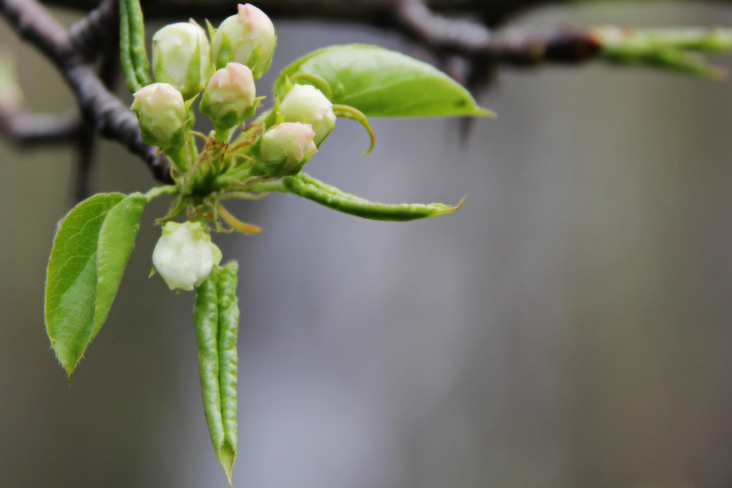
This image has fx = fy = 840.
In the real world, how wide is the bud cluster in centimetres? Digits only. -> 2.4
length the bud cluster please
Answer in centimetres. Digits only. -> 3.7
